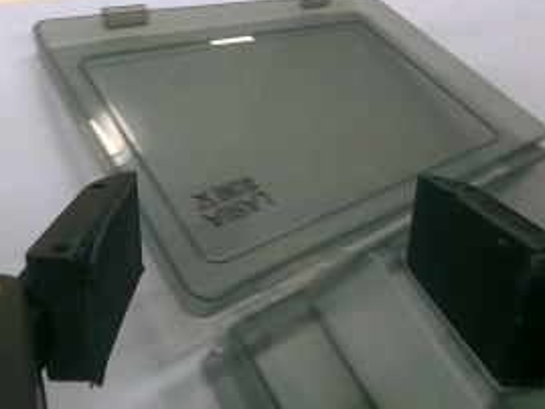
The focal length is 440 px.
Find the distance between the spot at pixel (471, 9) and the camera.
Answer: 34.5 cm
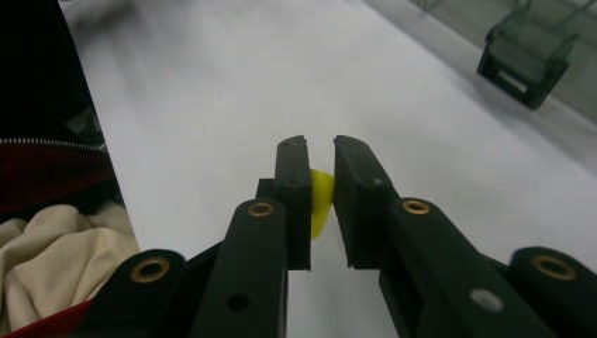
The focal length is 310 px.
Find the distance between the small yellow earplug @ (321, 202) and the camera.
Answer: 9.5 cm
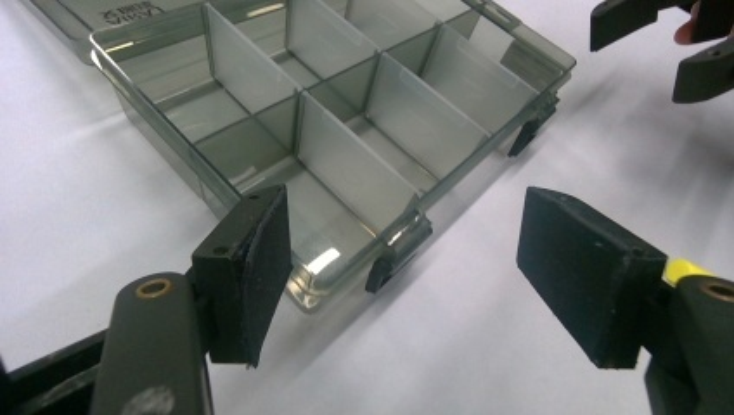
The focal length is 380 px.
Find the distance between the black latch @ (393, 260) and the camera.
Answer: 13.0 cm
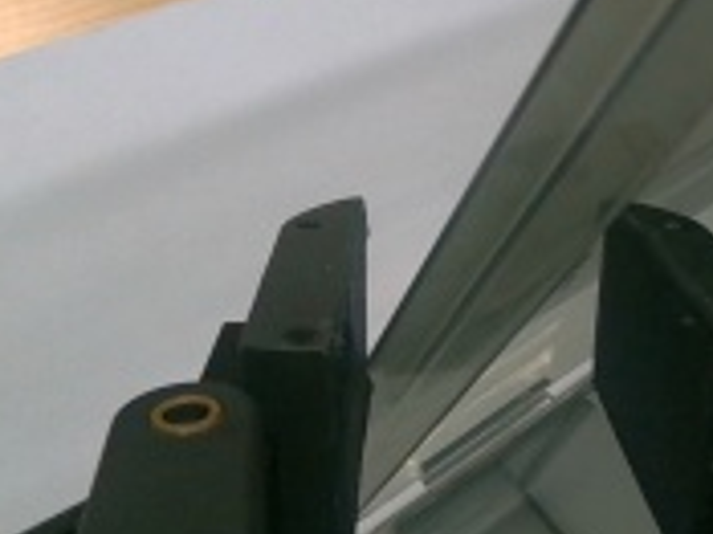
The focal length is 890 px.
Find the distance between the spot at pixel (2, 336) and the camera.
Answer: 19.6 cm
